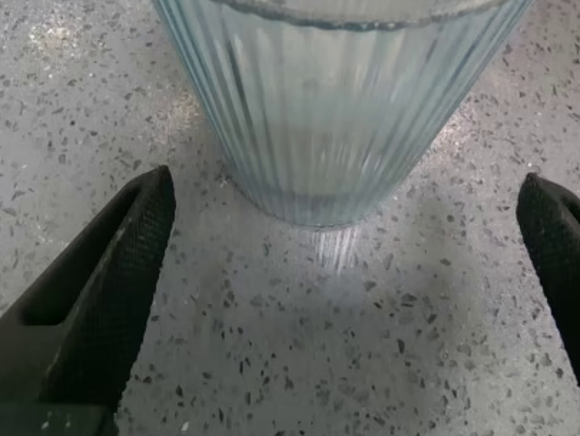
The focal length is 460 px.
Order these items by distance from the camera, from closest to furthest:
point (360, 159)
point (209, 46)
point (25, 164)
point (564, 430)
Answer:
1. point (209, 46)
2. point (360, 159)
3. point (564, 430)
4. point (25, 164)

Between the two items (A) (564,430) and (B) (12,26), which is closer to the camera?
(A) (564,430)

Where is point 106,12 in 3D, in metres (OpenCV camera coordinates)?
(-0.081, -0.091, 0.203)

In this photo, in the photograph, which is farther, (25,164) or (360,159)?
(25,164)

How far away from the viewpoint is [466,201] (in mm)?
168

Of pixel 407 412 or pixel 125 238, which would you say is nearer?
pixel 125 238

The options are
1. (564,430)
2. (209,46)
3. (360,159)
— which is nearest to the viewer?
(209,46)

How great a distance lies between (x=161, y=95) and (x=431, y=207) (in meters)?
0.115

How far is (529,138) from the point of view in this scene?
0.177 metres

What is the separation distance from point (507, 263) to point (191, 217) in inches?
4.46

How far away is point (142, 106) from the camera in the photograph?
0.185m

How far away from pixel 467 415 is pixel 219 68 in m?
0.127

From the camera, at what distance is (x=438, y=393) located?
14.6cm

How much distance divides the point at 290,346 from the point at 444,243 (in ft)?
0.213

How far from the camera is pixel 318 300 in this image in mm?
157

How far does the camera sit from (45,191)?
0.173 metres

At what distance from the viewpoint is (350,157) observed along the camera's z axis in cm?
10.4

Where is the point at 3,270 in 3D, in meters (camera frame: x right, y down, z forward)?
(-0.099, 0.018, 0.162)

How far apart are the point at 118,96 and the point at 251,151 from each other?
0.100m

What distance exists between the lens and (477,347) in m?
0.150

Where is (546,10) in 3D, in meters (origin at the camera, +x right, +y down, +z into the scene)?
(0.115, -0.092, 0.199)

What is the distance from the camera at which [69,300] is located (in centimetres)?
8.3

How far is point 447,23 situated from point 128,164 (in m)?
0.141
